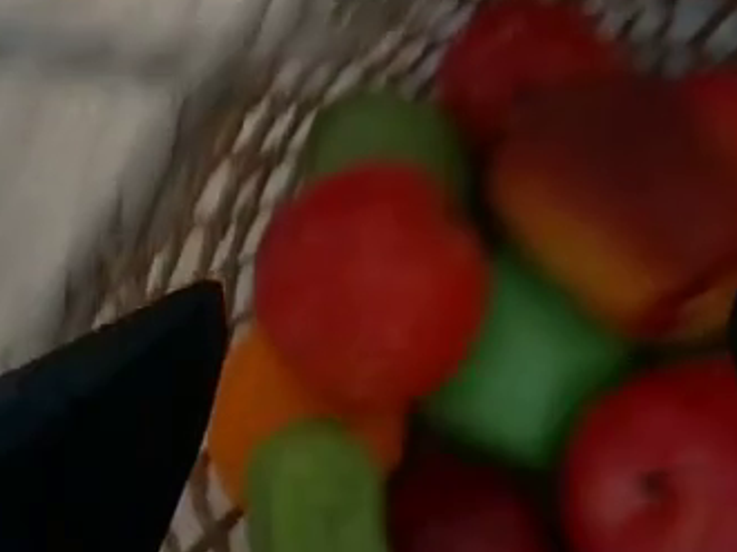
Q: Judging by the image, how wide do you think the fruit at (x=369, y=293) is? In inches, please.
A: 2.6 inches
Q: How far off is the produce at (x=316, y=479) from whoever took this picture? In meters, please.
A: 0.213 meters
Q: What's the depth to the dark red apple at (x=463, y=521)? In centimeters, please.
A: 23.6 centimeters
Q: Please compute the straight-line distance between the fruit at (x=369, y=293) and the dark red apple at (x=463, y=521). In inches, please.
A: 3.6 inches
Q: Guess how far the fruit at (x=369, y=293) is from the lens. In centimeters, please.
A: 20.2 centimeters
